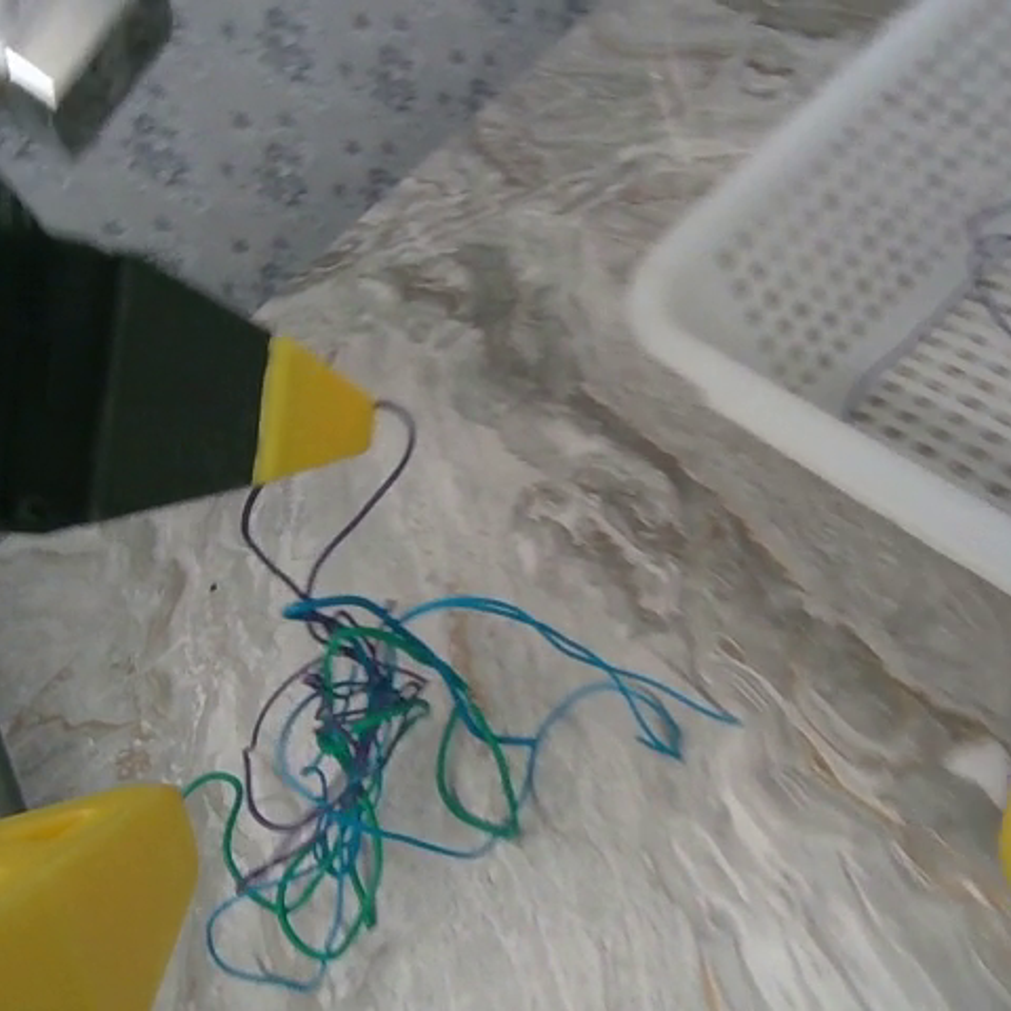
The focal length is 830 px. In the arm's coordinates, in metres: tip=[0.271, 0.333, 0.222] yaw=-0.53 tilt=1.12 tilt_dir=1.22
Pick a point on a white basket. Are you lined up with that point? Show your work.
White basket: at (788, 295)
Where the gripper would land, going straight down: (831, 1003)
Gap right in the image ≈ 0.036 m (measured in the arm's xy plane; from this camera angle, the point appears left of the landing spot)
Gap up in the image ≈ 0.230 m
Image right, in the arm's axes = (cos(yaw), sin(yaw)) = (cos(-0.53), sin(-0.53)) = (0.863, -0.506)
Image up, in the arm's axes = (-sin(yaw), cos(yaw)) = (0.506, 0.863)
Move = gap right × image right + gap up × image up = 0.036 × (0.863, -0.506) + 0.230 × (0.506, 0.863) = (0.147, 0.180) m
Goal = tip + move = (0.271, 0.333) + (0.147, 0.180) = (0.418, 0.513) m
Length of the move = √(0.147² + 0.180²) = 0.232 m
Lined up (within 0.02 m)? 0.232 ≥ 0.02, so no
